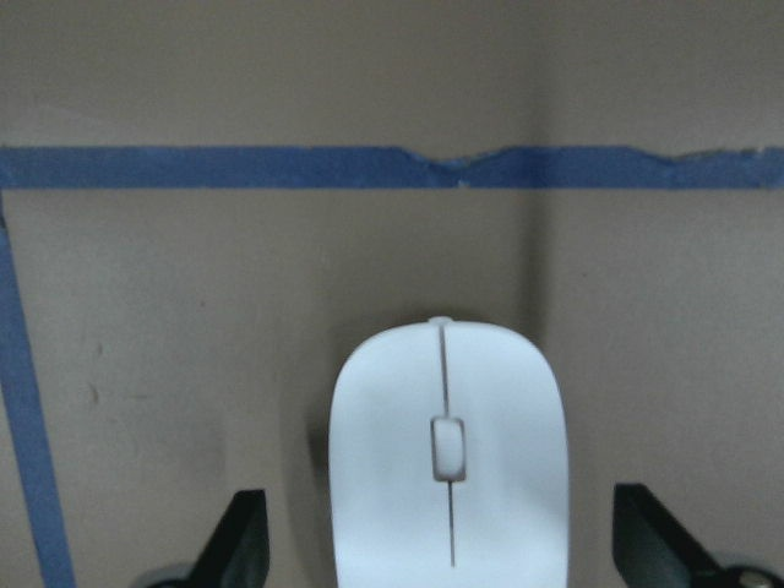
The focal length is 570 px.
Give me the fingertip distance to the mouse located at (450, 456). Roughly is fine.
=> 3 cm
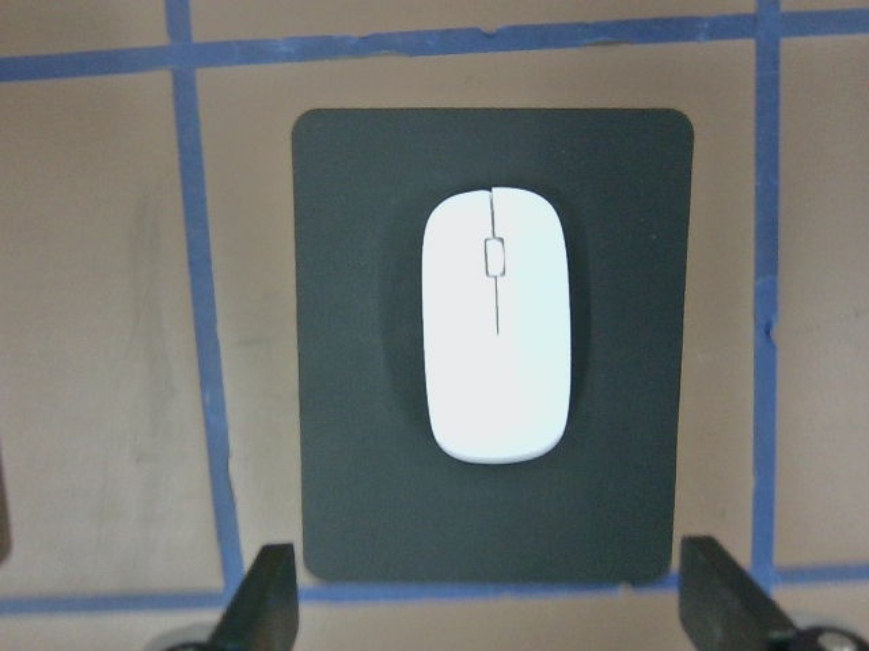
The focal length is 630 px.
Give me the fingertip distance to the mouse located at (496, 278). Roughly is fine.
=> 12 cm
